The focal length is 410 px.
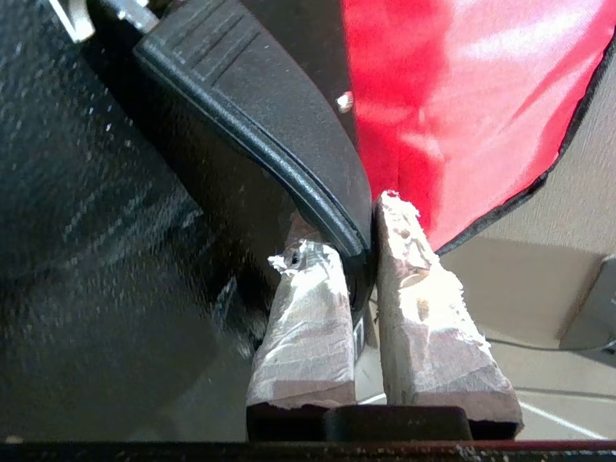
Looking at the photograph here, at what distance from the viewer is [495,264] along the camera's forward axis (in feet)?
1.445

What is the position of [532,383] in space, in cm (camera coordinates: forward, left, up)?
(58.3, -32.5, -22.1)

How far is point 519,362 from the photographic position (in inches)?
21.92

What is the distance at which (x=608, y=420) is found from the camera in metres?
0.549

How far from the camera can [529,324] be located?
48.6 cm

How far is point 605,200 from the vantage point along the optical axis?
0.324m

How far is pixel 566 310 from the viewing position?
0.437 meters

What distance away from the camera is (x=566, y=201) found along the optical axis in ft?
1.119

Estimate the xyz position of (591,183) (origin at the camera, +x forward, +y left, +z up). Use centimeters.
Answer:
(31.9, -22.6, 3.8)

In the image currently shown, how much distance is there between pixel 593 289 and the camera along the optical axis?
0.394 metres

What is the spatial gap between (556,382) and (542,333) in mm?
119

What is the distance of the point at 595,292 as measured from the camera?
1.298ft

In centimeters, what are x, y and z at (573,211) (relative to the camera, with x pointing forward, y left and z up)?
(34.5, -22.8, 1.7)
